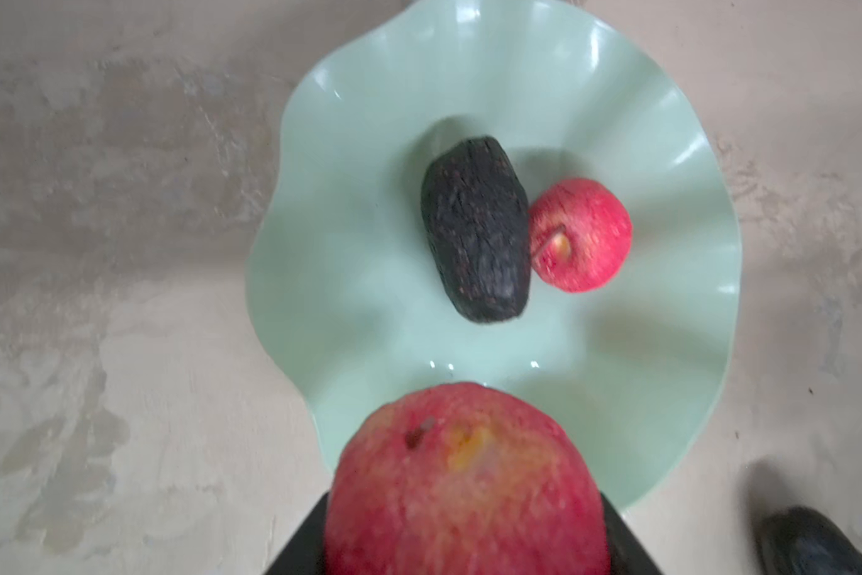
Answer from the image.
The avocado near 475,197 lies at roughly 19.1 cm from the camera.
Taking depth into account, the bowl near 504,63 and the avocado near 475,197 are 6.5 cm apart.
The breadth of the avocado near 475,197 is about 4.7 cm.
